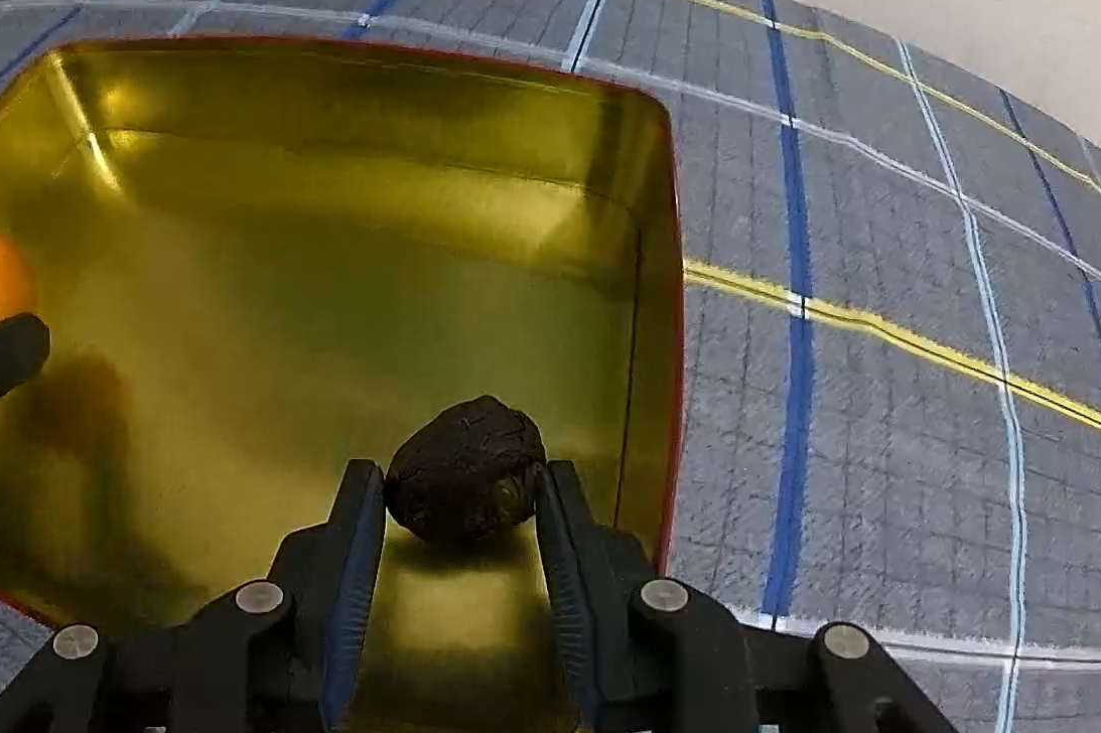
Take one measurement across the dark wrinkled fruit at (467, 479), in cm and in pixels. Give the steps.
Actual span ≈ 2.6 cm
Edges: (441, 413), (488, 533)
Apparent span = √((488 - 441)² + (533 - 413)²) = 129 px
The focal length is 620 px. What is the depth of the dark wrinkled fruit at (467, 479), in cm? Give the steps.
Distance from the camera = focal length × actual span / apparent span = 620 × 2.6 / 129 = 12.5 cm
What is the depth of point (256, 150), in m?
0.22
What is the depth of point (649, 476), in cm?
12.3
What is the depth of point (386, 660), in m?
0.13
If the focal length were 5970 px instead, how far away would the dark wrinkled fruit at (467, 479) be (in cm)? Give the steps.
Distance from the camera = focal length × actual span / apparent span = 5970 × 2.6 / 129 = 120.3 cm
